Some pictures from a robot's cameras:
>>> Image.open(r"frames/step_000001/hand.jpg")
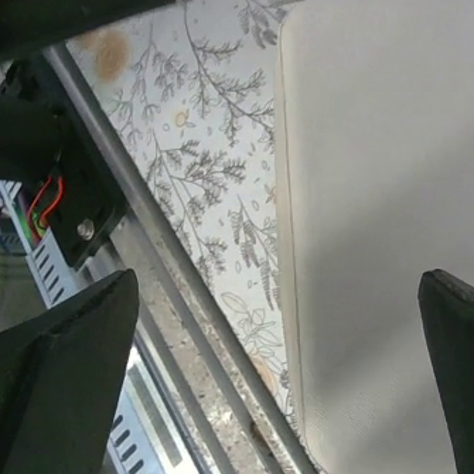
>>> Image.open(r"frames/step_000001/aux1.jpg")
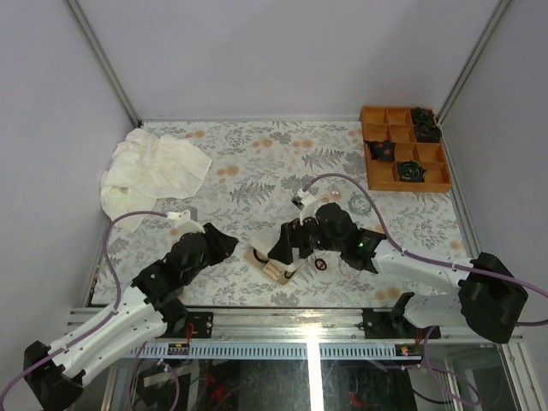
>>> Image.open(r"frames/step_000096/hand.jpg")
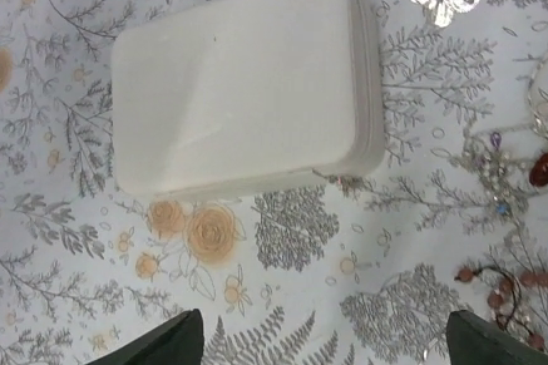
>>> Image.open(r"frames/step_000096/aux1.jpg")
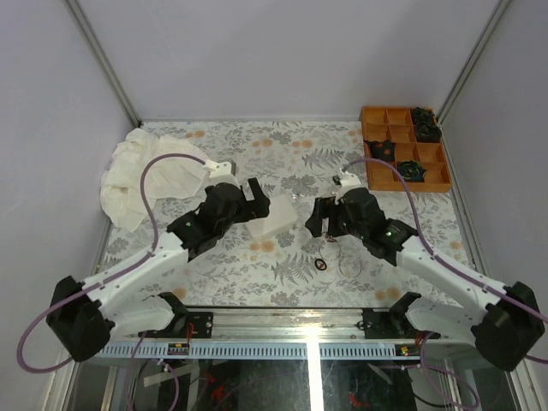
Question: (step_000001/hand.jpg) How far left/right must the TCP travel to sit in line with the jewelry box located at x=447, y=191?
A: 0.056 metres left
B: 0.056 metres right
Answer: B

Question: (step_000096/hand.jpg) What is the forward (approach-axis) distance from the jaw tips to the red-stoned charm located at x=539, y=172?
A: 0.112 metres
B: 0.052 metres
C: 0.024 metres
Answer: A

